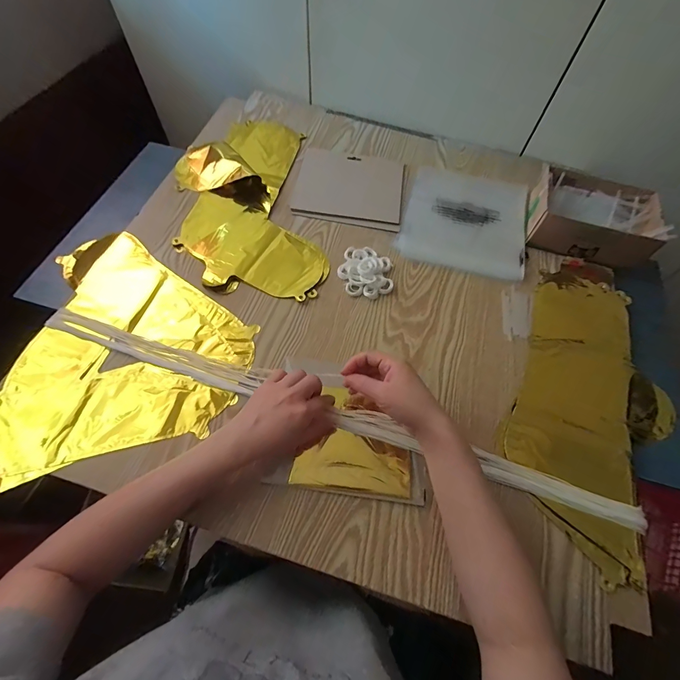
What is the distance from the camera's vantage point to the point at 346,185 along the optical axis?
2.153 feet

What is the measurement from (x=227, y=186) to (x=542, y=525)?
2.272ft

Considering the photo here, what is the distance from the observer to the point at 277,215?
1.991ft

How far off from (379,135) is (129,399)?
0.68 m

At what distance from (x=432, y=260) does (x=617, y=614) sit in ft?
1.62

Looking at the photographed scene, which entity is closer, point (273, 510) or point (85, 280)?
point (273, 510)

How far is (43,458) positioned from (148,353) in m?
0.16

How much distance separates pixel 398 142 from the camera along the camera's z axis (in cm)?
72.1

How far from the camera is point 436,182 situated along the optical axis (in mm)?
664

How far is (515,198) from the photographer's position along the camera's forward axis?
64.1 cm

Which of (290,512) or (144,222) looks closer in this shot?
(290,512)

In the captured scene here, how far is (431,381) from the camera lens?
47.9 centimetres

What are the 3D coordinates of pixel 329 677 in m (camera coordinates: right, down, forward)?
(-0.008, 0.242, 0.248)

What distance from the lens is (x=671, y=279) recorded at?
2.873 feet

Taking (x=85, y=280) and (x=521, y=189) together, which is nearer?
(x=85, y=280)

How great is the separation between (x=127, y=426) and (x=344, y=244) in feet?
1.36

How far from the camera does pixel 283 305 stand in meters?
0.52

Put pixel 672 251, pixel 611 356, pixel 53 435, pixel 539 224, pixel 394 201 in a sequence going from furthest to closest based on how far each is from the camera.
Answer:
pixel 672 251, pixel 394 201, pixel 539 224, pixel 611 356, pixel 53 435

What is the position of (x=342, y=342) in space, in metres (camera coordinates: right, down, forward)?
(0.004, 0.003, 0.500)

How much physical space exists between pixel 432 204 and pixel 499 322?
25.7cm

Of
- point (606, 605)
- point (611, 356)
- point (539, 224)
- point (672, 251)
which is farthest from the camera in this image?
point (672, 251)

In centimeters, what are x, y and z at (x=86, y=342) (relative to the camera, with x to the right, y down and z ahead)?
(-35.2, 0.4, 47.9)

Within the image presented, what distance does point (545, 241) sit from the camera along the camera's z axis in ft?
1.88
